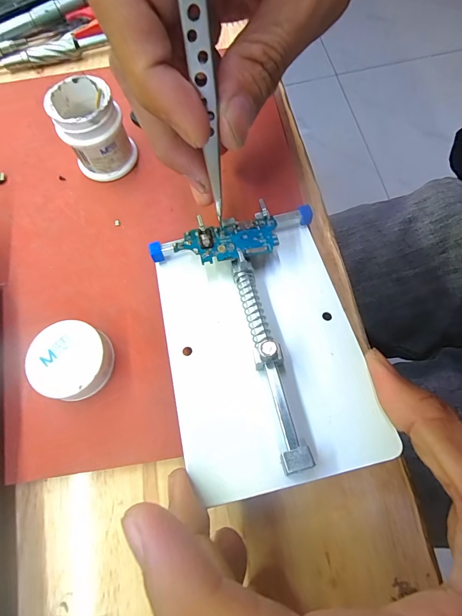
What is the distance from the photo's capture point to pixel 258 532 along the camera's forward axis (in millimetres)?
140

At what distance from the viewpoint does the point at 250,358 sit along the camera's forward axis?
5.64 inches

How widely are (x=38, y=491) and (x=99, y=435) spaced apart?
0.036 m

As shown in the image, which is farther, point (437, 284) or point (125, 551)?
point (437, 284)

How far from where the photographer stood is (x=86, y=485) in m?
0.149

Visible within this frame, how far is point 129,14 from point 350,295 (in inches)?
5.54

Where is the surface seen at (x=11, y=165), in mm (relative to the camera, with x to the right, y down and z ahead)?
(-133, -86, 204)

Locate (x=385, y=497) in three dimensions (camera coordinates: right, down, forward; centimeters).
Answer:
(6.5, 8.0, 14.1)

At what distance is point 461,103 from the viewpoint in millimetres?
1183

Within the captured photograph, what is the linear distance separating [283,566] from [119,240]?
16.8 centimetres

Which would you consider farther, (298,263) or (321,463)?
(298,263)

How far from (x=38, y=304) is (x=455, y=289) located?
1.118 ft

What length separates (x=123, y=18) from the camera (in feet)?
0.304

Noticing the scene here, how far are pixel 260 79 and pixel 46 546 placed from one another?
20.4 cm

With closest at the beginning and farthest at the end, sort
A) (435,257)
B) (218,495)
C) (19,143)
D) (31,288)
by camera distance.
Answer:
(218,495) → (31,288) → (19,143) → (435,257)

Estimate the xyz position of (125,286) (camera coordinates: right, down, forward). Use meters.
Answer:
(-0.054, -0.011, 0.173)

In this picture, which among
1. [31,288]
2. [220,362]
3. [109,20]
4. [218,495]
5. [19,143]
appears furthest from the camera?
[19,143]

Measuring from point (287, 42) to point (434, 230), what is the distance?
0.845 ft

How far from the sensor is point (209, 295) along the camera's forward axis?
0.161m

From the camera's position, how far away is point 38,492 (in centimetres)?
14.8

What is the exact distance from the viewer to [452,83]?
3.817 ft

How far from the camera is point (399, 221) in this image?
0.319 meters
